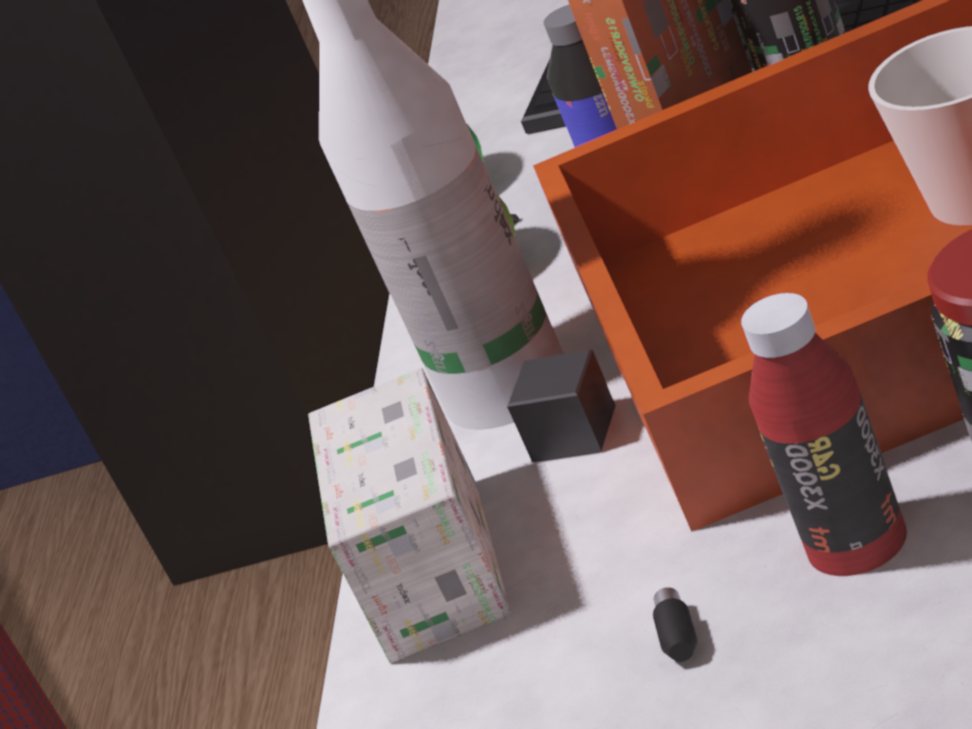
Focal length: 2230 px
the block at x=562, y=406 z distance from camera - 3.9 ft.
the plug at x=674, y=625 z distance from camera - 3.4 ft.
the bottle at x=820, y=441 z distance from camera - 3.3 ft.
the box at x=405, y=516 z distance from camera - 3.5 ft.
